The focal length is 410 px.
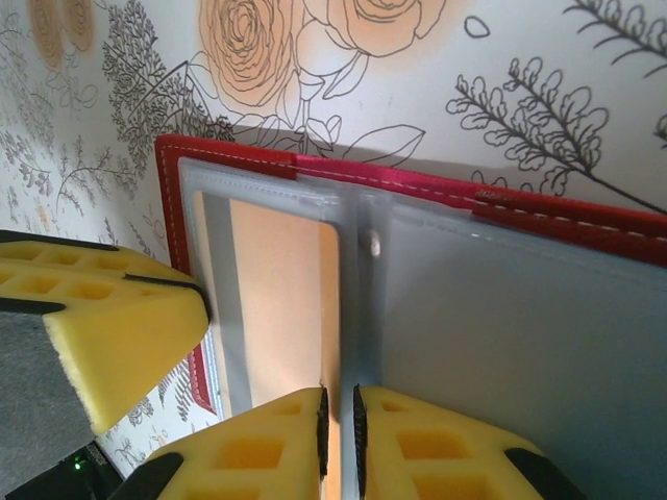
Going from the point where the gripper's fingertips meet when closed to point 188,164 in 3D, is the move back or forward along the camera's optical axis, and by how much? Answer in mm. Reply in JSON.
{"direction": "forward", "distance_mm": 18}

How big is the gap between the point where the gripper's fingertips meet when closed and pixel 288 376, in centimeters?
1.9

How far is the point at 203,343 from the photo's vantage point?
0.14 metres

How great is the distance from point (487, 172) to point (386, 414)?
4.7 cm

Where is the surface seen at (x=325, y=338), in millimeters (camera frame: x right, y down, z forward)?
(-2, 19, 90)

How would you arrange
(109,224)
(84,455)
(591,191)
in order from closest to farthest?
(591,191)
(109,224)
(84,455)

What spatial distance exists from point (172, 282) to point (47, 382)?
0.126 feet

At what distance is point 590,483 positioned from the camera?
2.53 inches

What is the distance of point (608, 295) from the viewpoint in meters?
0.06

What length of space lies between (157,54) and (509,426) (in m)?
0.14

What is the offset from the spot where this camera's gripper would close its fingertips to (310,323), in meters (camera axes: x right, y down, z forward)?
(-0.007, -0.019, 0.000)

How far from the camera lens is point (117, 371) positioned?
4.01 inches

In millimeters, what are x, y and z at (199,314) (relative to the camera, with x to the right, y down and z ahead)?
(-41, 19, 122)

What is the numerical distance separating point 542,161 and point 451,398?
4.5 cm

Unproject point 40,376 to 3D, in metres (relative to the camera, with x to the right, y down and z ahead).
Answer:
(-0.069, 0.030, 0.094)

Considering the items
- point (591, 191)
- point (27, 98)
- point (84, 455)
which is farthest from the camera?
point (84, 455)

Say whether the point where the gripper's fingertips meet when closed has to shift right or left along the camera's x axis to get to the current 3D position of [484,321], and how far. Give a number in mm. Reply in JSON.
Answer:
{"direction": "right", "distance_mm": 24}

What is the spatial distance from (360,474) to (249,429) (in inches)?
1.31

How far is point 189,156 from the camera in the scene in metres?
0.12

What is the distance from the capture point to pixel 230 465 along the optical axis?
0.07 metres

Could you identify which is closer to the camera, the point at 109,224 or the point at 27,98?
the point at 109,224

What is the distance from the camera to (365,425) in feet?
0.24

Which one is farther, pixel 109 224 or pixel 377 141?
pixel 109 224

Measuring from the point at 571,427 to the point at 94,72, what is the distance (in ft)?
0.64

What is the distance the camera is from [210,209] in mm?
108

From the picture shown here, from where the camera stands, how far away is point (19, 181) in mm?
297

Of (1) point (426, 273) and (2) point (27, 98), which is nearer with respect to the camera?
(1) point (426, 273)
